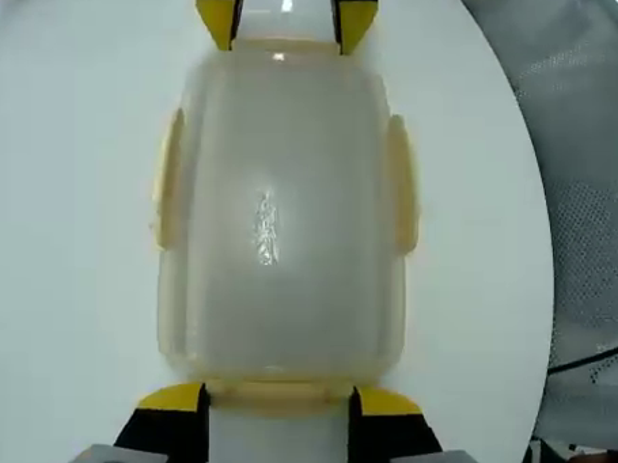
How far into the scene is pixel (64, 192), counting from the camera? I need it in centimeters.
12.9 cm
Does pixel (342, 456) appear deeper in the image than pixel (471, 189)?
no
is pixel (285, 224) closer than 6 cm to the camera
no
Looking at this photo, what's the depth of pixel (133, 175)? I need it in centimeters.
13.4 cm
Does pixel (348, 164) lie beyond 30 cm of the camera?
no
